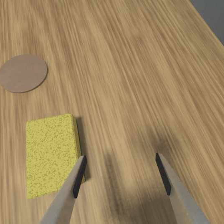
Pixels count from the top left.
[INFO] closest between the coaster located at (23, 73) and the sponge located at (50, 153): the sponge
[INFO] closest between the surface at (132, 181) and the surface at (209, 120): the surface at (132, 181)
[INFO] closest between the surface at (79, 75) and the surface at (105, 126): the surface at (105, 126)
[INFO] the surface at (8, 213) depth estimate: 198 mm
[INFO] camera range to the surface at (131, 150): 226 mm
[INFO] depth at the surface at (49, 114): 250 mm
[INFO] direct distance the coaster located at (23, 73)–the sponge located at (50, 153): 178 mm
